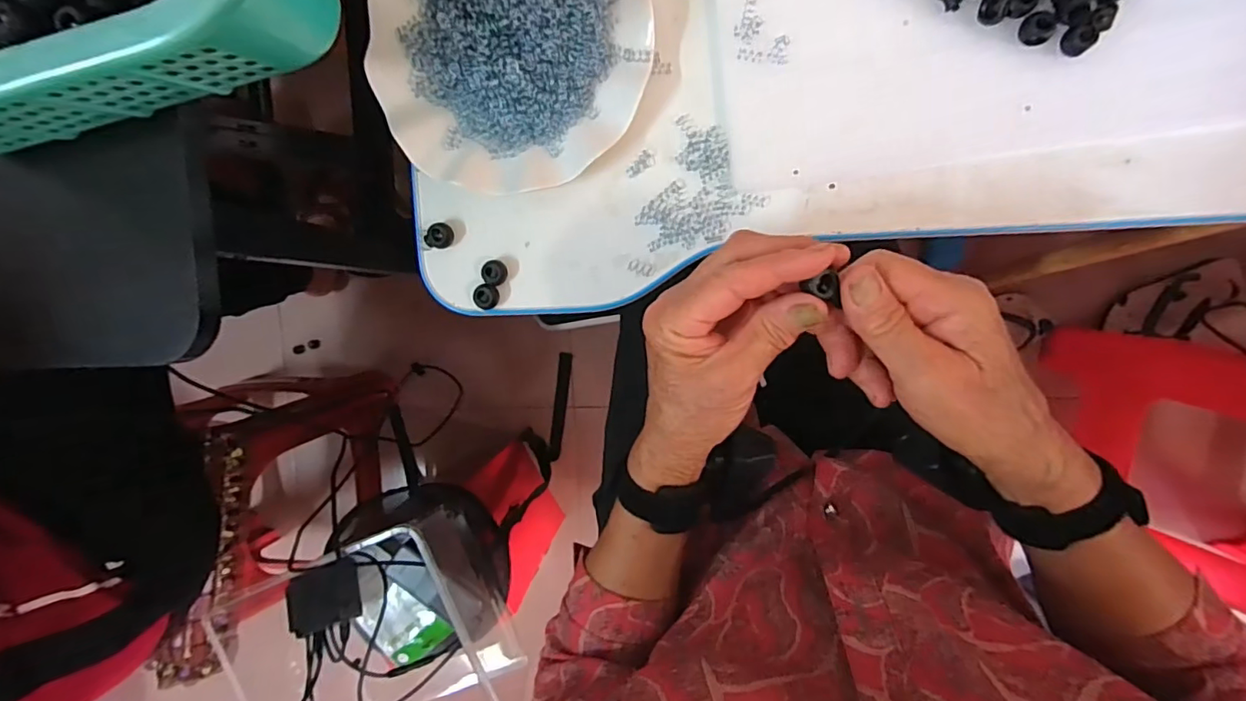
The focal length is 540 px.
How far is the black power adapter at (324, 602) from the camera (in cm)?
73.0
